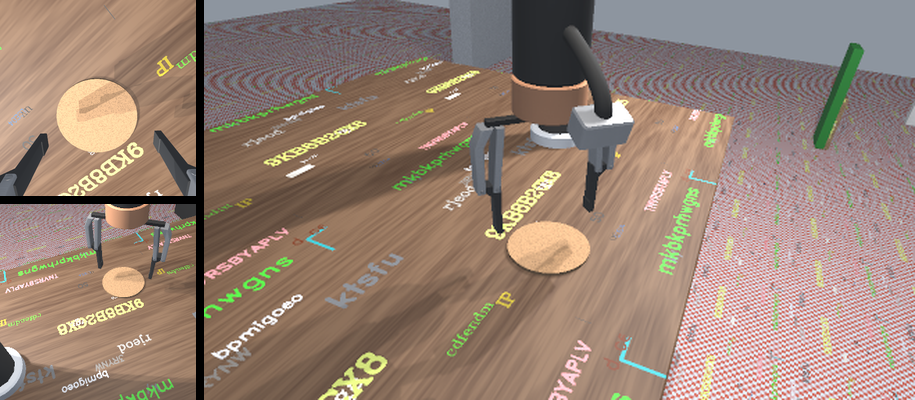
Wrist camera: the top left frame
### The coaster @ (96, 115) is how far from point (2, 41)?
Looks like 12.5 centimeters.

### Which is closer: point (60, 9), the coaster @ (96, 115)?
Closer: point (60, 9)

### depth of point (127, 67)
Estimated at 16.9 centimeters.

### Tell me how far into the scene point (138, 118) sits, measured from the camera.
Approximately 18.7 centimeters.

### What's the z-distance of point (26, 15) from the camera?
Depth: 15.4 centimeters.

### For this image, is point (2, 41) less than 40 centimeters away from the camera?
yes

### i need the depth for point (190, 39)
The depth is 15.9 centimeters.

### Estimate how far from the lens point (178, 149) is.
It's 20.0 centimeters away.

